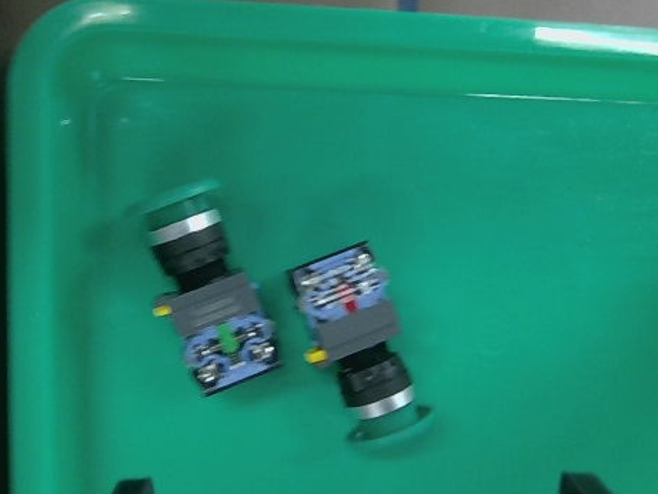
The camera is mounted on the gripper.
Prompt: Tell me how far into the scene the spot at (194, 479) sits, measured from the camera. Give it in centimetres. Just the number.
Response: 27.4

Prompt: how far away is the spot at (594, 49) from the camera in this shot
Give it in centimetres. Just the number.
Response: 27.6

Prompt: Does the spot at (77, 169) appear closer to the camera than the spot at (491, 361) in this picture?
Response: yes

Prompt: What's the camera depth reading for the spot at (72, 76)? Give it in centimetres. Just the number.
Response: 24.8

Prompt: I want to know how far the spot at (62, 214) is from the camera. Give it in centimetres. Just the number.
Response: 24.6

